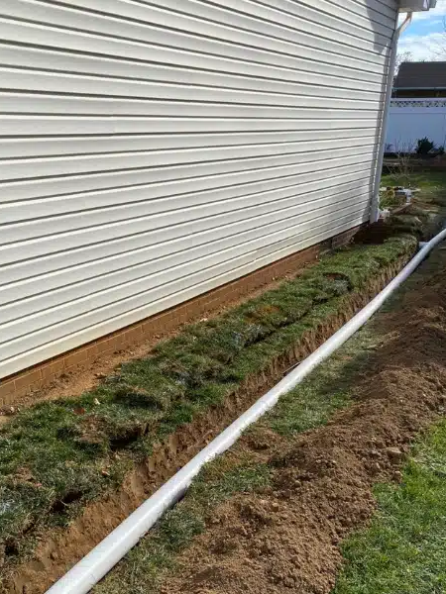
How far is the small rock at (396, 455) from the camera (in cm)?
352.1
